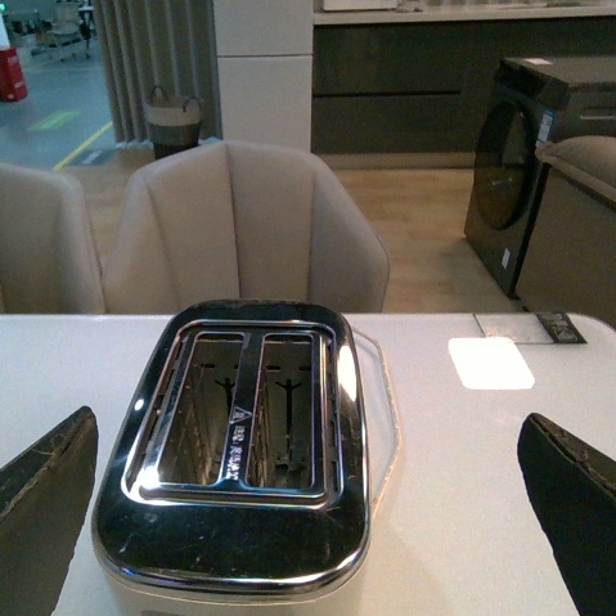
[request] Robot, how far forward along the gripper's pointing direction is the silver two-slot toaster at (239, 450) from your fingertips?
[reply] approximately 0.146 m
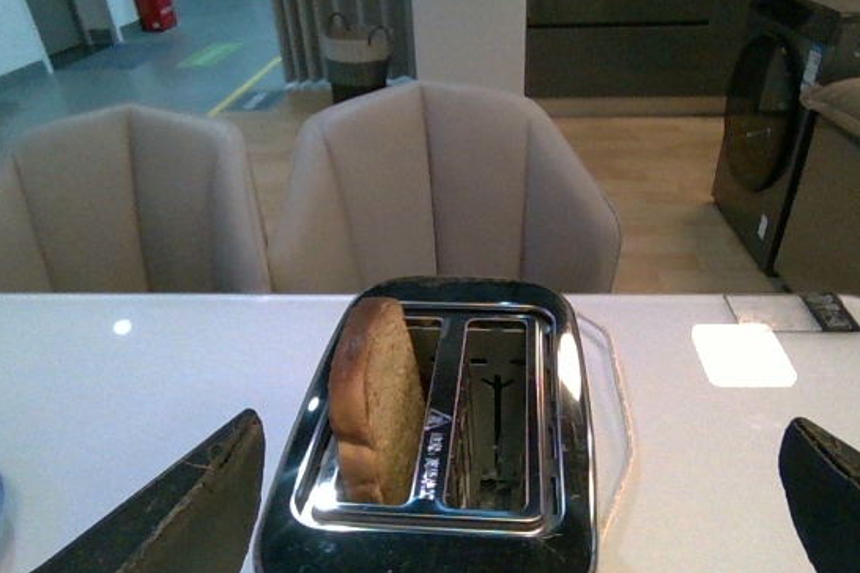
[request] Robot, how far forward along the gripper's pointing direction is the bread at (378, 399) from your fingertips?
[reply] approximately 0.166 m
